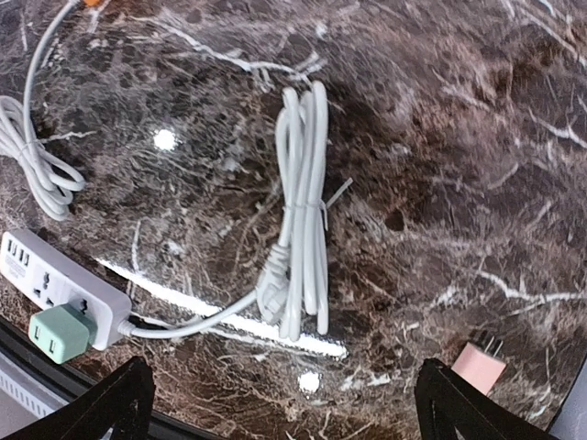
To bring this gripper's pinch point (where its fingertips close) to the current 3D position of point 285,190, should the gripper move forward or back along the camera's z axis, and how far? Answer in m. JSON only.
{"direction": "forward", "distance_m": 0.120}

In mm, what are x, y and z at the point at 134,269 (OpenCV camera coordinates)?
(-130, 41, 248)

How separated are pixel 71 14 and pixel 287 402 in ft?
1.512

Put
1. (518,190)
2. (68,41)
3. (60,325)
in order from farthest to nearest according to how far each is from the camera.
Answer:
1. (68,41)
2. (518,190)
3. (60,325)

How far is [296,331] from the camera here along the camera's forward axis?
0.194 meters

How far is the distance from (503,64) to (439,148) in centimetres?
11.7

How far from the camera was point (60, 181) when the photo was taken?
0.709 ft

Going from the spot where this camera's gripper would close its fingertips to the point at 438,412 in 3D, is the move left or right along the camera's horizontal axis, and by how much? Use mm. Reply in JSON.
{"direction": "right", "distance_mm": 48}

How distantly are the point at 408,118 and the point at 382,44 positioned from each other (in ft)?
0.224

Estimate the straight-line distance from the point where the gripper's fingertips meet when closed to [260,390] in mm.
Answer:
179

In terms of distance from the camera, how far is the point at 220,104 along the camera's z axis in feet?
0.778

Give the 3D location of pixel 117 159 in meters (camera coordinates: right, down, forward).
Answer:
(-0.146, -0.054, 0.245)

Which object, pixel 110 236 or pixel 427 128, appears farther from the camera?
pixel 110 236

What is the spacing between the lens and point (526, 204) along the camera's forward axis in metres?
0.222

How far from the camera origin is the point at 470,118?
0.732 ft

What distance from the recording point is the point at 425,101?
0.740 ft

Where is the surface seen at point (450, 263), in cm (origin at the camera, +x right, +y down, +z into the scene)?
(13.4, 3.5, 22.9)

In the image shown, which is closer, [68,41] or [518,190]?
[518,190]

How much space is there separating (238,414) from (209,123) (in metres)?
0.255

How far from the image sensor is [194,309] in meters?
0.245

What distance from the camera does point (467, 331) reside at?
23.0 cm

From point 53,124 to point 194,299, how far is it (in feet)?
0.751

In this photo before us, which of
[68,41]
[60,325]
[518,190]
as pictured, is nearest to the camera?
[60,325]

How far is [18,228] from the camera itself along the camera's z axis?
25.7 cm

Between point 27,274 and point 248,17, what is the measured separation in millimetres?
310

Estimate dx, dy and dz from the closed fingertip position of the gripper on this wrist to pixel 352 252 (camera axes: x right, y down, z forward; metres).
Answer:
(0.051, -0.028, 0.141)

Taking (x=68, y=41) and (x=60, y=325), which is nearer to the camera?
(x=60, y=325)
